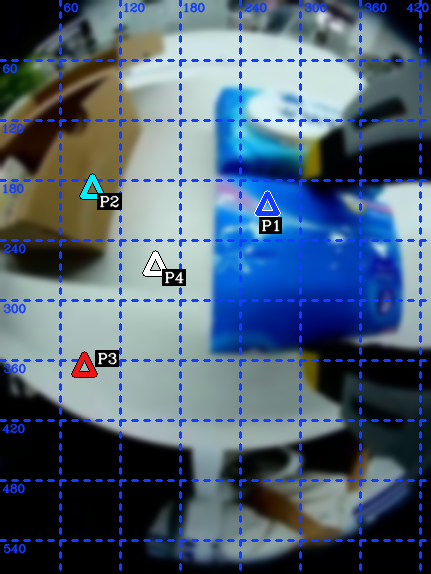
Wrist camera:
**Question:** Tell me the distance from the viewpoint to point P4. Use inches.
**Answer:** 5.9 in

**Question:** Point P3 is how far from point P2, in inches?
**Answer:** 6.6 in

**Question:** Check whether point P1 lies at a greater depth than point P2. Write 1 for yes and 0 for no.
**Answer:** 0

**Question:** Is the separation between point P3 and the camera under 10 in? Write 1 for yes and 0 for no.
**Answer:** 1

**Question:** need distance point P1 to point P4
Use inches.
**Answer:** 4.0 in

